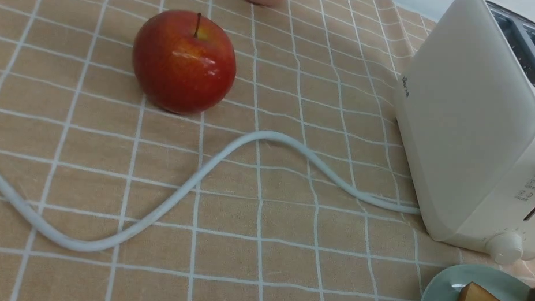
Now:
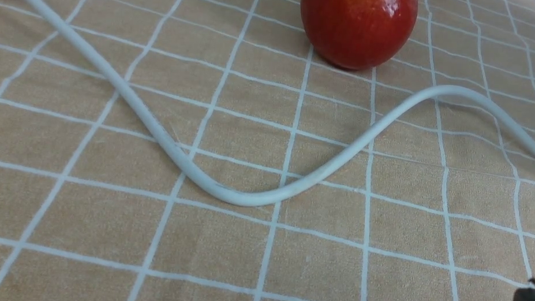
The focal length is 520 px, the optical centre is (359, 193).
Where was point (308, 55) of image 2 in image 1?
[142, 101]
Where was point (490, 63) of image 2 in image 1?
[306, 97]
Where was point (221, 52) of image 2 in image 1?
[61, 107]
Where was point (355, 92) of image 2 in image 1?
[185, 135]
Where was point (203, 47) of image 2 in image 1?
[43, 102]
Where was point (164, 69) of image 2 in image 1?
[8, 128]
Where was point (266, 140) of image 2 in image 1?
[106, 190]
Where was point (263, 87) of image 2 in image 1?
[101, 138]
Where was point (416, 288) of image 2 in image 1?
out of view
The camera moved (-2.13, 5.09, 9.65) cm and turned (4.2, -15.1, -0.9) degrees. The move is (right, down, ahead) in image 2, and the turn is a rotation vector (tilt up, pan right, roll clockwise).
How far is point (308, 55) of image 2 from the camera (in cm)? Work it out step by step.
Match in image 1: (142, 101)
Lens distortion: small
With the camera's turn undone = (142, 101) rotated by (-4.2, 15.1, 0.9) degrees = (292, 143)
Parallax in y = 143 - 55 = 88 px
Pixels from centre = 143 - 193 = -50 px
Depth = (focal length × move down - pixels from centre × move ahead) / parallax = (520 × 5.09 - (-50) × 9.65) / 88 = (2646.8 - (-482.5)) / 88 = 3129.3 / 88 = 35.6 cm
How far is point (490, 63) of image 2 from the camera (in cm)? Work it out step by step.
Match in image 1: (306, 97)
Lens distortion: small
With the camera's turn undone = (306, 97) rotated by (-4.2, 15.1, 0.9) degrees = (445, 136)
Parallax in y = 136 - 63 = 73 px
Pixels from centre = 136 - 193 = -57 px
Depth = (focal length × move down - pixels from centre × move ahead) / parallax = (520 × 5.09 - (-57) × 9.65) / 73 = (2646.8 - (-550.05)) / 73 = 3196.85 / 73 = 43.8 cm
